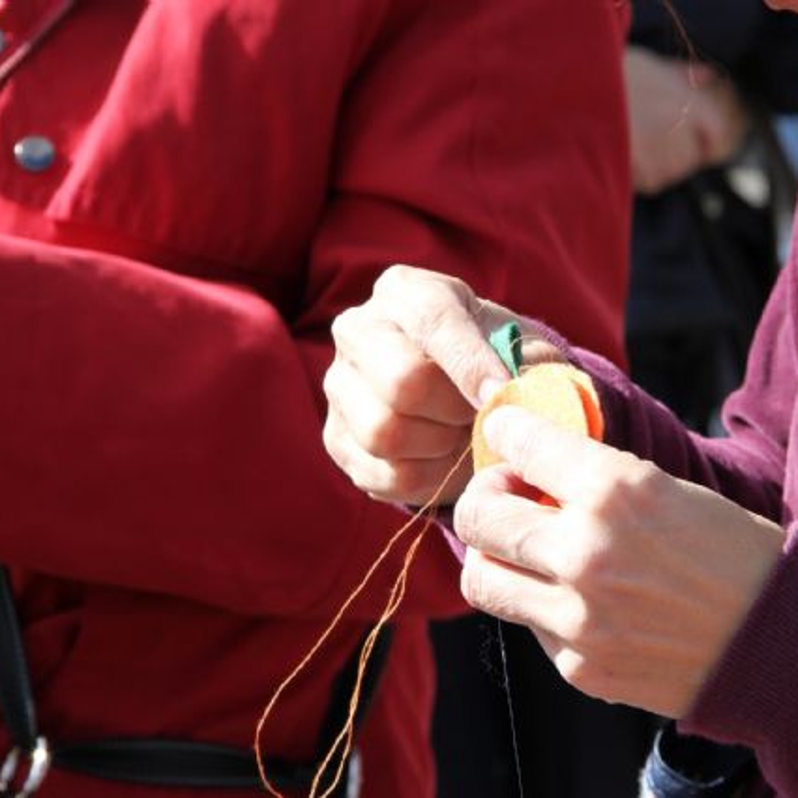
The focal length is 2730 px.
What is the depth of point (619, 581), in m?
0.972
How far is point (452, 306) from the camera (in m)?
1.161
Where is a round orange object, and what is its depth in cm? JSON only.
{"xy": [544, 401], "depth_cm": 108.1}
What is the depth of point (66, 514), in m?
1.307
